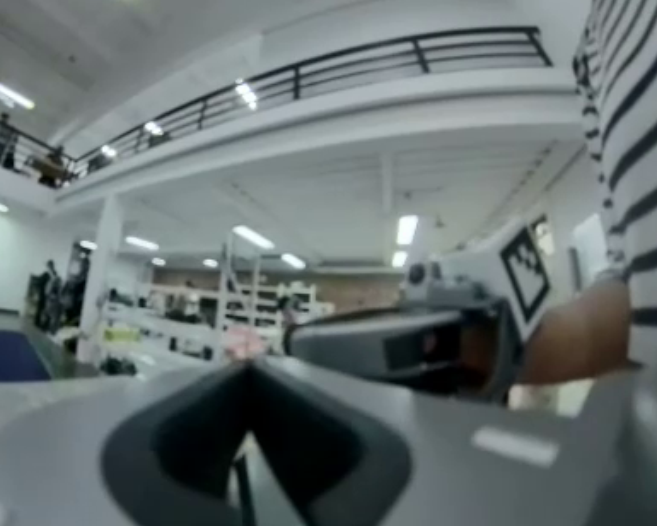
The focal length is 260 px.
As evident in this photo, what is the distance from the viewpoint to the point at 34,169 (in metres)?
2.697

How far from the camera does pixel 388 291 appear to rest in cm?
671.8

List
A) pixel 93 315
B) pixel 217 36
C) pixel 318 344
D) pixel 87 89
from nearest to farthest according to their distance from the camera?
pixel 318 344, pixel 93 315, pixel 217 36, pixel 87 89

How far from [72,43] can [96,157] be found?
2.713 m

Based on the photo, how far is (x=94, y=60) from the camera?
2952mm

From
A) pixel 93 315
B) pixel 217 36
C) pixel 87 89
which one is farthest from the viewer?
pixel 87 89

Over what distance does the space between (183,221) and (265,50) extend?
341.0 cm

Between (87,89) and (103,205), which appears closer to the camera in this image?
(103,205)

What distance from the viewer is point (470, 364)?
17.3 cm

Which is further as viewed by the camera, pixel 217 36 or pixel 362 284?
pixel 362 284

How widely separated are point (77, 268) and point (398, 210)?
21.381ft

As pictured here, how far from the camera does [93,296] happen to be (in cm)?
230.2

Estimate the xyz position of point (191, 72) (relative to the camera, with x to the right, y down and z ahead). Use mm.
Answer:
(-2387, -3683, 3637)

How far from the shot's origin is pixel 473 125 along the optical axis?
5.818ft

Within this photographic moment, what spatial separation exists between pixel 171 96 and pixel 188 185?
11.560ft

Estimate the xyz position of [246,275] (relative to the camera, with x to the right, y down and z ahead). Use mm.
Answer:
(-2188, 380, 6769)

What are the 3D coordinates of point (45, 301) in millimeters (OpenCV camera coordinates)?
(-5400, 986, 3092)

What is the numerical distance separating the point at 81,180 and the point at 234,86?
3061 millimetres

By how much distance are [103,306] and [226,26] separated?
15.054 feet

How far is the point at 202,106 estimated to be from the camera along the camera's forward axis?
2851 millimetres

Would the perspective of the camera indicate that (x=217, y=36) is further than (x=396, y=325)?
Yes

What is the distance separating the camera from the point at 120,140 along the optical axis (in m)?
3.406

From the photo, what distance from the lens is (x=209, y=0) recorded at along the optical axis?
108.76 inches
